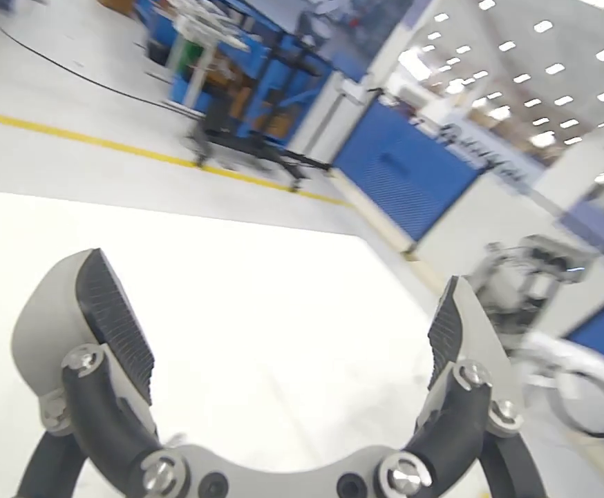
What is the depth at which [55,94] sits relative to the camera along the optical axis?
2.006 metres

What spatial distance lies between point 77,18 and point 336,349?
182.74 inches

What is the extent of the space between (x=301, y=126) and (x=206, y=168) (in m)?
1.422

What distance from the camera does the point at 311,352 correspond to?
49.4cm

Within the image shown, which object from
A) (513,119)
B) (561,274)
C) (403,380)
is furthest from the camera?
(513,119)

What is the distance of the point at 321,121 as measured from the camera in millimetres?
3459

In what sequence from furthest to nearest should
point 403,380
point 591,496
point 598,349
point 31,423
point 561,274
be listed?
point 598,349, point 591,496, point 403,380, point 561,274, point 31,423

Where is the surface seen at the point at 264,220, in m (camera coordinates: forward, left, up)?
(2.293, 0.260, 0.196)

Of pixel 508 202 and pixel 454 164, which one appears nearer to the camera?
pixel 508 202

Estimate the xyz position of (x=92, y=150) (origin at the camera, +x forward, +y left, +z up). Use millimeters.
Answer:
(1799, 1178, 559)

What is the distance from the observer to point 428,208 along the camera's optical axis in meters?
3.202

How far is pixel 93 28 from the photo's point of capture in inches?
134.94

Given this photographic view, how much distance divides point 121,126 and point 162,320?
2286 mm

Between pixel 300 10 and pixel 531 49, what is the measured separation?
20.101ft

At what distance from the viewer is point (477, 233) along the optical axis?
2919 millimetres

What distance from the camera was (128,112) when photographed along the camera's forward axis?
2.399m

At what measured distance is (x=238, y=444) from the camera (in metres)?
0.327

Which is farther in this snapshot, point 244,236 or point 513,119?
point 513,119

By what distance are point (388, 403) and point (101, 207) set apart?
52.2cm

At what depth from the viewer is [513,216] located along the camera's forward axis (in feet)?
8.993

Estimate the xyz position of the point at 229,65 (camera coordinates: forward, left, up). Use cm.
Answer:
(311.7, 68.9, 173.9)

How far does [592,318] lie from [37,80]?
13.696ft

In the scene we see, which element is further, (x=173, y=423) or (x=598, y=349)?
(x=598, y=349)
